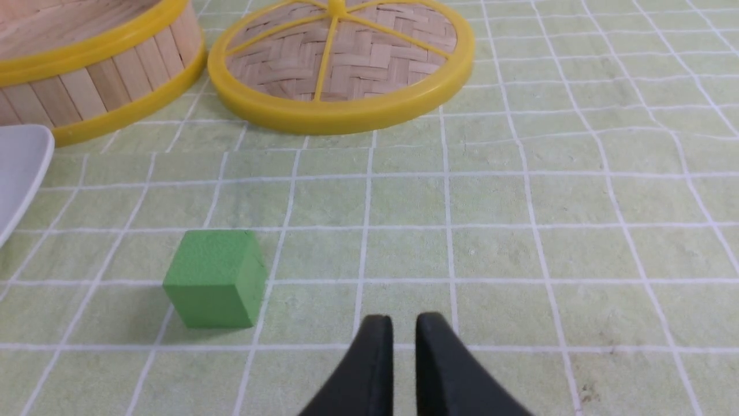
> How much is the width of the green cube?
Approximately 0.050 meters.
